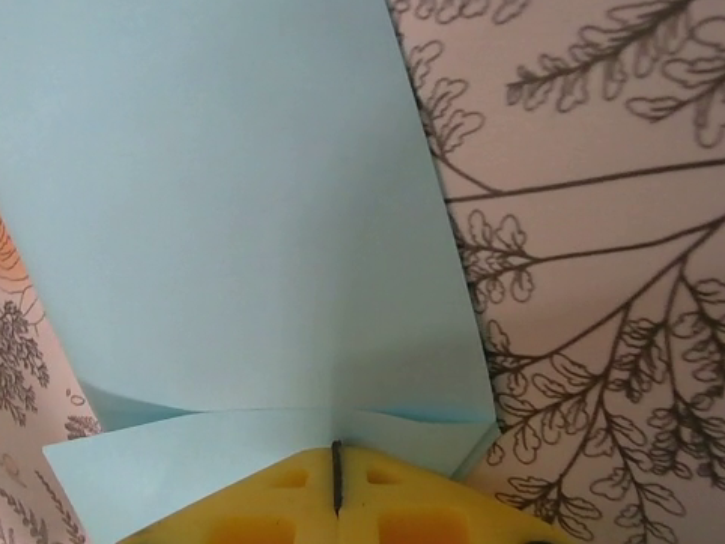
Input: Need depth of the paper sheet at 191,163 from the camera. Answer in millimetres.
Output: Roughly 88 millimetres
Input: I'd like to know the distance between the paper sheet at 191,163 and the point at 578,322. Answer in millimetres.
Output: Roughly 59 millimetres
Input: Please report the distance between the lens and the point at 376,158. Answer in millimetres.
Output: Roughly 72 millimetres
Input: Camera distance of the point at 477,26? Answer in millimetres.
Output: Roughly 60 millimetres
